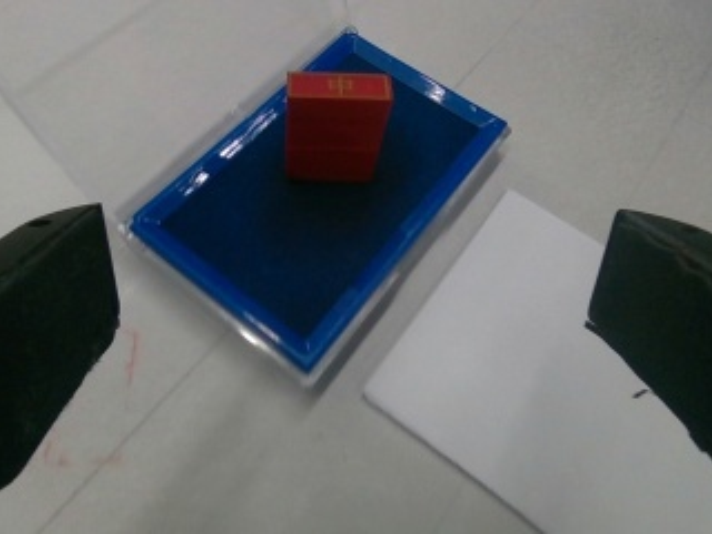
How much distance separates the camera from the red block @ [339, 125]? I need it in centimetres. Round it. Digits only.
16
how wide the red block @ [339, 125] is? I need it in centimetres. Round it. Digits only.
3
